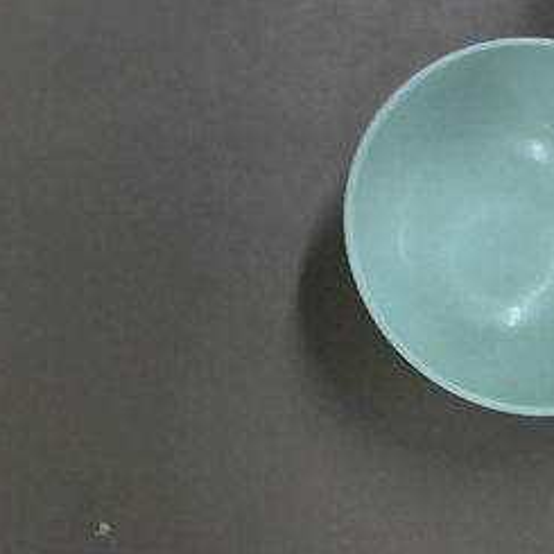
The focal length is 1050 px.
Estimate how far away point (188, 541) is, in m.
0.401
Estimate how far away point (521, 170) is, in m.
0.412
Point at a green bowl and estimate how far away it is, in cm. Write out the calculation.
Location: (537, 206)
Endpoints: (535, 39), (535, 414)
Size in the image = 414 - 39 = 375 px
True size: about 13.4 cm
Depth = focal length * true size / size in the image = 1050 * 13.4 / 375 = 37.5 cm
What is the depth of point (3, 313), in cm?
41.5
